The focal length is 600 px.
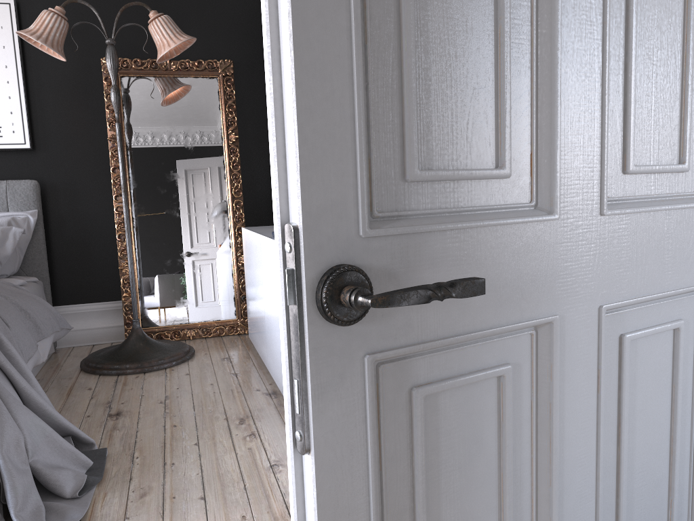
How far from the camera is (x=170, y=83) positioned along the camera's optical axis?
4.68 m

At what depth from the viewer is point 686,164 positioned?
117 centimetres

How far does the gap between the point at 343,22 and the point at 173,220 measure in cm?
421

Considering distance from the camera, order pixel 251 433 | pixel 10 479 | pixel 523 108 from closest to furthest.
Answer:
1. pixel 523 108
2. pixel 10 479
3. pixel 251 433

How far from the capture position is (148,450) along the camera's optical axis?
271 cm

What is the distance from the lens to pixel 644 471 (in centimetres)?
121

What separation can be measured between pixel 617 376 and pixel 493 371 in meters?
0.34

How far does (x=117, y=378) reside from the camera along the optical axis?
12.6ft

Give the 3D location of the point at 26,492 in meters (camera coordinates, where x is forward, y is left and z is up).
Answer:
(2.11, 1.13, -0.77)

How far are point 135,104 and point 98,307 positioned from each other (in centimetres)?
161

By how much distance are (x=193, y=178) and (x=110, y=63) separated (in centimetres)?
108

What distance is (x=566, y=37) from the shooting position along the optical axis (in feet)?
3.10

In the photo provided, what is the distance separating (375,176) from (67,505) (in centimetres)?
200

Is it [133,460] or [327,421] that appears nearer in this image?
[327,421]

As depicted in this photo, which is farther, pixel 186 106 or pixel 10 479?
pixel 186 106

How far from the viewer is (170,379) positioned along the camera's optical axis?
375cm

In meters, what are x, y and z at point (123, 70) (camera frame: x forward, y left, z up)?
(4.58, 1.70, 1.54)

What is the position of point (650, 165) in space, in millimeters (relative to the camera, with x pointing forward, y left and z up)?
(1109, -561, 198)

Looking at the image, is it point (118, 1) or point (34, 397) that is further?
point (118, 1)

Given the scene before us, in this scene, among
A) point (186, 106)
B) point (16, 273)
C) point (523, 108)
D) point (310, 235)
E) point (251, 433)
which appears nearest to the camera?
point (310, 235)

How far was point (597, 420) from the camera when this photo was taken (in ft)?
3.53

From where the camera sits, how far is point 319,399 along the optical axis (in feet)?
2.52

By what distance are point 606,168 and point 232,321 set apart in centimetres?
412
